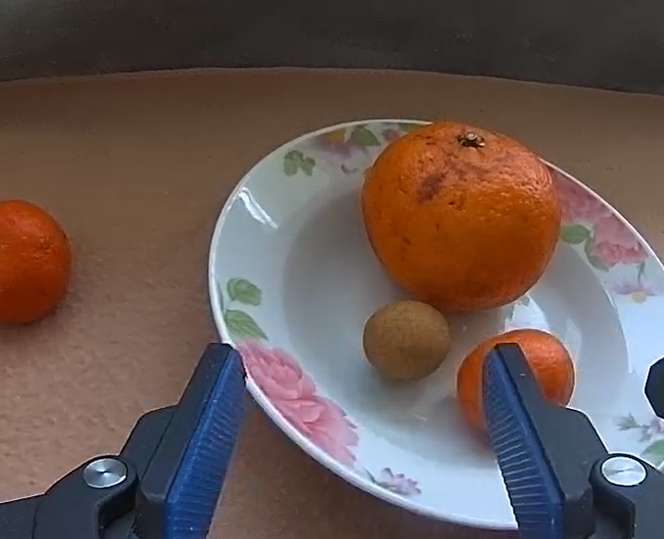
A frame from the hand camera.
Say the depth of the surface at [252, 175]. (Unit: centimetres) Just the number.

21.0

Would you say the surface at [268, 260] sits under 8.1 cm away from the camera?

no

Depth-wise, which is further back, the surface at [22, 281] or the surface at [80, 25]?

surface at [80, 25]

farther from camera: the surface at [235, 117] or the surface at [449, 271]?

surface at [235, 117]

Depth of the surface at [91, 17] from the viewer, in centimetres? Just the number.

22.2

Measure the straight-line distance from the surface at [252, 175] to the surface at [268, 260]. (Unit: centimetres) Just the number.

3.3

